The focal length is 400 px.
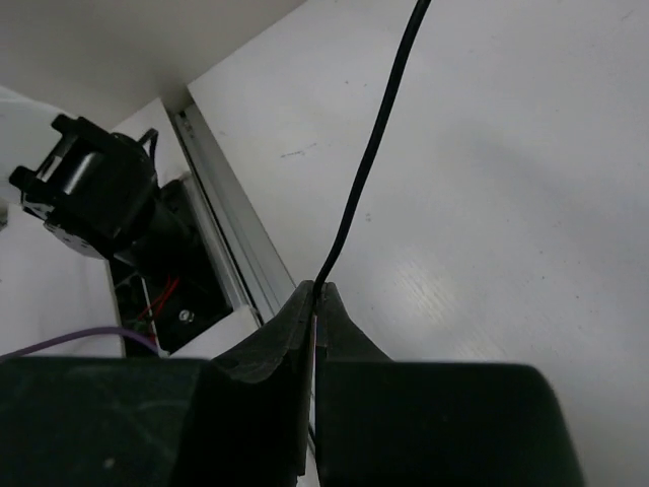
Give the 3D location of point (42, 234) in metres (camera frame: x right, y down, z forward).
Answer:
(-0.380, -0.008, 0.514)

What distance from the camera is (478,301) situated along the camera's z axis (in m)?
0.271

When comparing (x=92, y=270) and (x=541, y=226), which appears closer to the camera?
(x=541, y=226)

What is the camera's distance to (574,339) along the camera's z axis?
23.9 centimetres

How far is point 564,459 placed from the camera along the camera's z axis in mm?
29

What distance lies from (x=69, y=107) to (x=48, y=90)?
29 mm

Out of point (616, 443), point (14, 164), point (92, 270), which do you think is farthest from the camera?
point (92, 270)

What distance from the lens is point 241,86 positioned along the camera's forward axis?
0.519 metres

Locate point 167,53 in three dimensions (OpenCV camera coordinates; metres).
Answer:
(-0.227, -0.256, 0.540)

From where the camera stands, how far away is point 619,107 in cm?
30.7

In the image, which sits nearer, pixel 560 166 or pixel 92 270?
pixel 560 166

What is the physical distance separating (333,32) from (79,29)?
1.020 feet

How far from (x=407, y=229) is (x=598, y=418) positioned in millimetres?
172

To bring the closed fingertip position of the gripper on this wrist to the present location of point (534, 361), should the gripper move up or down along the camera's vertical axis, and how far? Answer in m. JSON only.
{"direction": "down", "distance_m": 0.055}

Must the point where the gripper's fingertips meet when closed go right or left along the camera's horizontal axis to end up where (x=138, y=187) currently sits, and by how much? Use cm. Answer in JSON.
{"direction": "left", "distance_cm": 14.2}

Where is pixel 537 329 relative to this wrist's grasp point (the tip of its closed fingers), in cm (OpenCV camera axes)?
(13.5, 3.7, 9.9)

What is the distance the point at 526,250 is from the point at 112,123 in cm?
56.6

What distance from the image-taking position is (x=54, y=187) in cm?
26.1

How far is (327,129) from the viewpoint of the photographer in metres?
0.417

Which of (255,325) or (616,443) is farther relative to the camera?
(255,325)

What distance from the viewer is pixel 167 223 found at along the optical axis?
35.2cm

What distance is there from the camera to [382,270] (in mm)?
310

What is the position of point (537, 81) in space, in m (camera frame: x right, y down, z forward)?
(0.181, -0.141, 0.349)

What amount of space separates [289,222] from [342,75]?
0.648 ft

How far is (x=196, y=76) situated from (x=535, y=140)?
47.2 cm

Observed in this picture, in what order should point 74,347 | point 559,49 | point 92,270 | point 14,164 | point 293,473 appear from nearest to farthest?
point 293,473 < point 14,164 < point 559,49 < point 74,347 < point 92,270

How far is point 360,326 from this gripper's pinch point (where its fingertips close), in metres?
0.153
